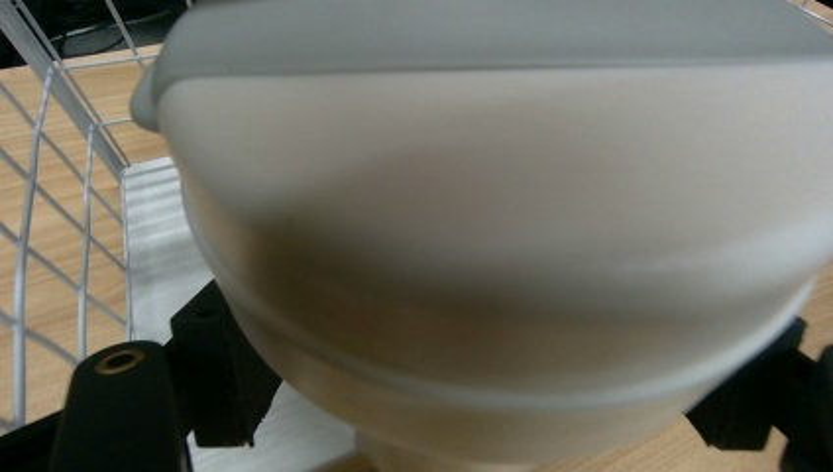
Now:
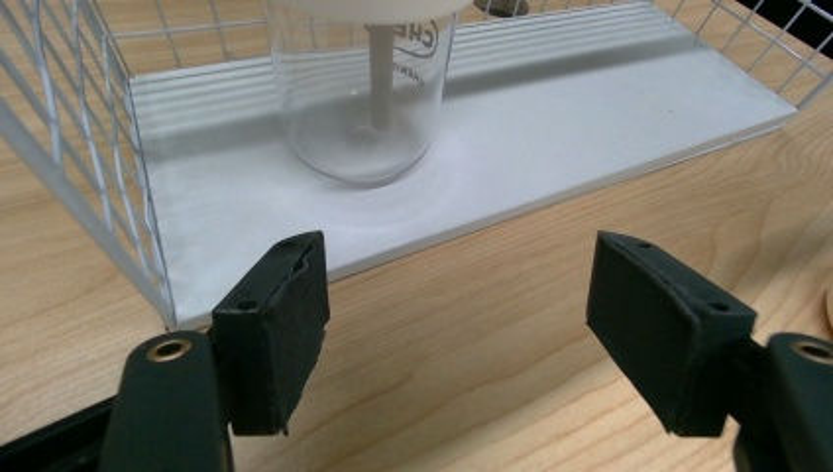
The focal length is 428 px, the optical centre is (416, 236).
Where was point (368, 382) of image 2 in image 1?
out of view
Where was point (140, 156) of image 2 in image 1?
[127, 275]
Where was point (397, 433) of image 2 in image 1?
out of view
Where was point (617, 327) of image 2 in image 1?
on the gripper
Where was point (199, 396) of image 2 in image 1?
on the gripper
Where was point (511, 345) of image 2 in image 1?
out of view
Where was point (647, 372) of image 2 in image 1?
on the gripper
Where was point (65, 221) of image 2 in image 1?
[37, 360]
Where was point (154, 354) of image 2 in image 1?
on the gripper
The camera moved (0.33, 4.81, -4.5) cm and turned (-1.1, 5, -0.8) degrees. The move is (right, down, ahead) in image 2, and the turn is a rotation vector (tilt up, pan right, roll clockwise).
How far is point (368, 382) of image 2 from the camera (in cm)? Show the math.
Same point in image 1: out of view, so can't triangulate
Depth by eye ≈ 16.7 cm
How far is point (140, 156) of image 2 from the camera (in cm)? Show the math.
Same point in image 1: (127, 275)
Lens distortion: small
Corrected for the turn = (127, 275) rotated by (1.1, -5, 0.8) degrees = (69, 264)
Disparity in y = 264 - 156 = 108 px
Pixels from centre = 264 - 236 = 28 px
Depth = (focal length × move down - pixels from centre × move ahead) / disparity = (428 × 4.81 - 28 × (-4.5)) / 108 = (2058.68 - (-126)) / 108 = 2184.68 / 108 = 20.2 cm
